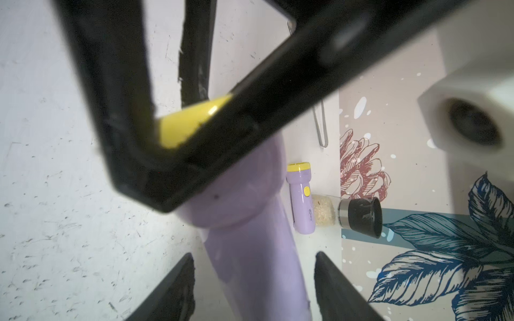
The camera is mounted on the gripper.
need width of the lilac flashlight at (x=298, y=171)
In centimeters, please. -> Close to 3.5 centimeters.
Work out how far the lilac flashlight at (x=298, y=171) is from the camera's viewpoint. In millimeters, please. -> Somewhere near 312 millimeters.
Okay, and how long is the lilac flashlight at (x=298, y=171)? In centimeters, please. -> 11.9 centimeters end to end.
